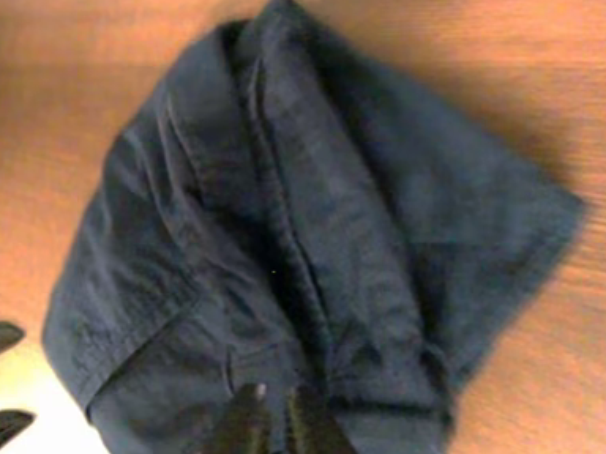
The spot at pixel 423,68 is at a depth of 11.1 in.
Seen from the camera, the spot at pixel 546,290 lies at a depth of 9.6 in.
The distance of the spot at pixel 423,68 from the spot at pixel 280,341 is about 6.5 in.
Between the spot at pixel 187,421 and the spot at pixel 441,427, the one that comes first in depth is the spot at pixel 441,427.
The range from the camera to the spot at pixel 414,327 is 9.5 in.
